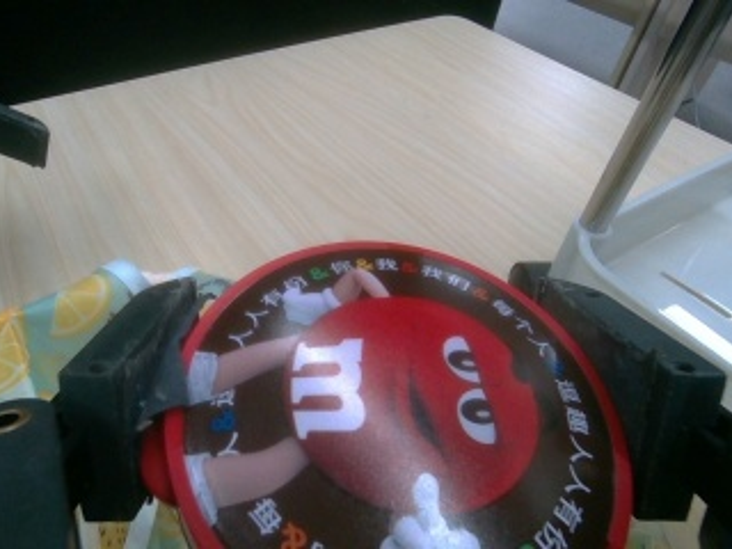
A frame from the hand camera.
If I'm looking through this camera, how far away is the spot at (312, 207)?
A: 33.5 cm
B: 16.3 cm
A
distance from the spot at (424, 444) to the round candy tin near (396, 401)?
0.7 cm
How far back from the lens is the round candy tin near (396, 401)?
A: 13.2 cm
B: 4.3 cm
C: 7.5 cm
C
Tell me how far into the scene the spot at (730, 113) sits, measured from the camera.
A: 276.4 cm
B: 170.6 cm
B
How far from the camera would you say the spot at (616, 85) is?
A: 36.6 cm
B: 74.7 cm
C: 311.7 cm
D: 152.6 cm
D
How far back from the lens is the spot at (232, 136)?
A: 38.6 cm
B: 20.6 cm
A
